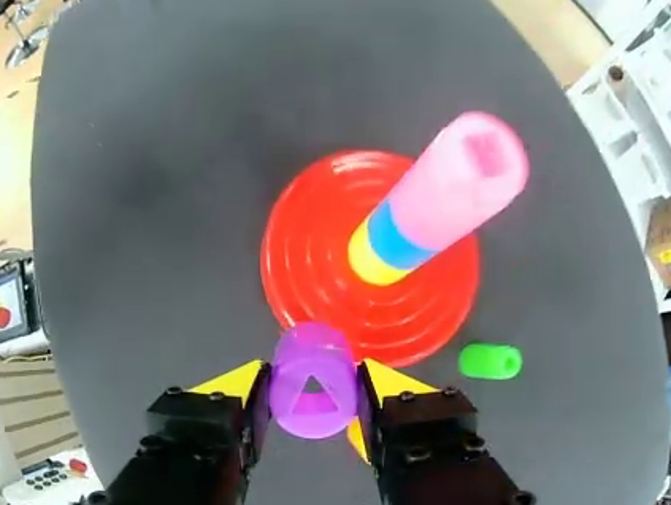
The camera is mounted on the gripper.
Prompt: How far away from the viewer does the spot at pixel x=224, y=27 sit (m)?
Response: 0.303 m

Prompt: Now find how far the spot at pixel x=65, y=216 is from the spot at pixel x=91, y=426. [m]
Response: 0.192 m

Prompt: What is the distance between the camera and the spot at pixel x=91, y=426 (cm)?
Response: 20.1 cm

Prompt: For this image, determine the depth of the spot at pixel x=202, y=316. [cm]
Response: 23.8 cm

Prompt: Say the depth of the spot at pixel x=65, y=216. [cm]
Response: 23.7 cm

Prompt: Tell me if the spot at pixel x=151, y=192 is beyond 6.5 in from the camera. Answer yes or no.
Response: yes

